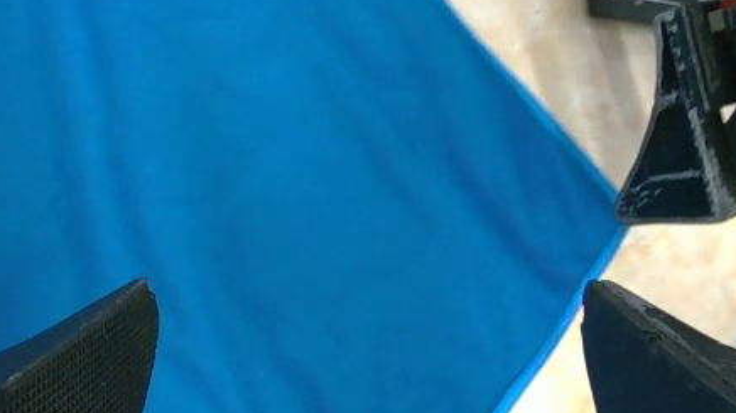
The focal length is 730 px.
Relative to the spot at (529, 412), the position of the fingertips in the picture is higher.
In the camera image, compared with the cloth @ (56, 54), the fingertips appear lower.
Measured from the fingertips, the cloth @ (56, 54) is 25.3 cm away.
